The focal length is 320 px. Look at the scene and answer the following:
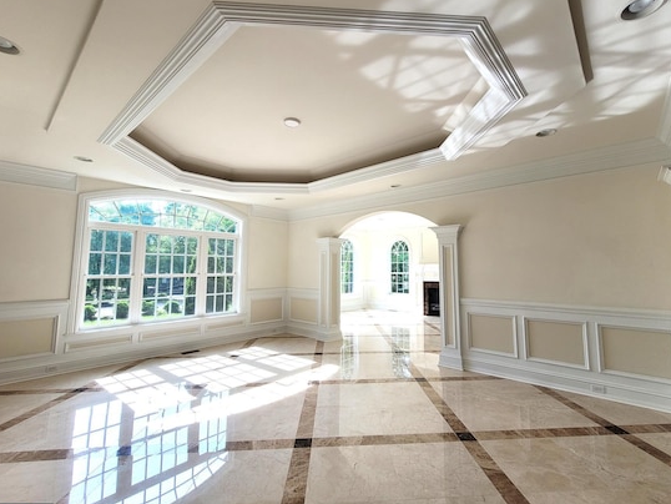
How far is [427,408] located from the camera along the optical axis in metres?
3.08

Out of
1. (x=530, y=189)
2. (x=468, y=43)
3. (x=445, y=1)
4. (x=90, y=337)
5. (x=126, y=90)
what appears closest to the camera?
(x=445, y=1)

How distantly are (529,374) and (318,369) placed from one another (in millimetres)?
2509

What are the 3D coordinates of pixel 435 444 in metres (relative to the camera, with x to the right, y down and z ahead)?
(0.77, 1.45, 2.48)

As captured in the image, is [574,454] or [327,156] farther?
[327,156]

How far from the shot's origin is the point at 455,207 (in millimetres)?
4249

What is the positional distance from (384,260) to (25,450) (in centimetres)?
835

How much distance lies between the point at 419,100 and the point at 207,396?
3536mm

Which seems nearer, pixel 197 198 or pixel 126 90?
pixel 126 90

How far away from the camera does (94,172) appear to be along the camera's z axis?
4316 millimetres

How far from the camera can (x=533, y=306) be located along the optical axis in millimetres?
3578

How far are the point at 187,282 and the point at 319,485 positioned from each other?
14.2 feet

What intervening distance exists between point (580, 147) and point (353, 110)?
2354 millimetres

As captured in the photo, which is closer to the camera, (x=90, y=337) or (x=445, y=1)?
(x=445, y=1)

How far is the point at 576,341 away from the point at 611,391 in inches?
20.3

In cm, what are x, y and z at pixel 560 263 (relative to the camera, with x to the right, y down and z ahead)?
(250, 12, 341)

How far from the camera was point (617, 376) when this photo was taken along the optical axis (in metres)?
3.06

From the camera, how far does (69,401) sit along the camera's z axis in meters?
3.44

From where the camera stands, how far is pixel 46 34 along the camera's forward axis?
1747mm

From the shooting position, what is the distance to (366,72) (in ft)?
7.34

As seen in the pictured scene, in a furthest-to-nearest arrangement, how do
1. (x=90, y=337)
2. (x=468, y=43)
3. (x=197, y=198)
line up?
1. (x=197, y=198)
2. (x=90, y=337)
3. (x=468, y=43)

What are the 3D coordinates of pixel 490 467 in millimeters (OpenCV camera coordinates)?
(1056, 1442, 2186)

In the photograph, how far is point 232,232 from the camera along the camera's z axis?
6070 mm
